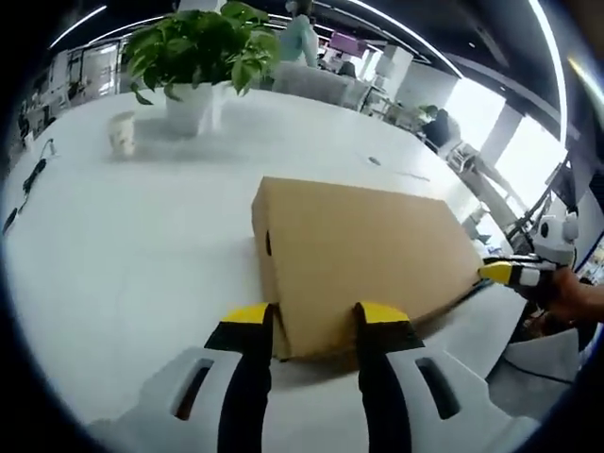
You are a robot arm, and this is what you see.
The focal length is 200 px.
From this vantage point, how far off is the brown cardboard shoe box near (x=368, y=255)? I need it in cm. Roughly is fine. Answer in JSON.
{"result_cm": 15}
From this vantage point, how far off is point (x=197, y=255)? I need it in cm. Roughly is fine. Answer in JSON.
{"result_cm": 20}
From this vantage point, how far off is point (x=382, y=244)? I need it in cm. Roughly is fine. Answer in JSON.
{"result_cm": 16}
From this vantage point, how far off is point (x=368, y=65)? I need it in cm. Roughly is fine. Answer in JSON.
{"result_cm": 356}
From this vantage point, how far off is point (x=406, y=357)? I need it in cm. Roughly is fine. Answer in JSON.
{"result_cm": 6}
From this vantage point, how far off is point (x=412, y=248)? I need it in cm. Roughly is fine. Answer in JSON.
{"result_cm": 17}
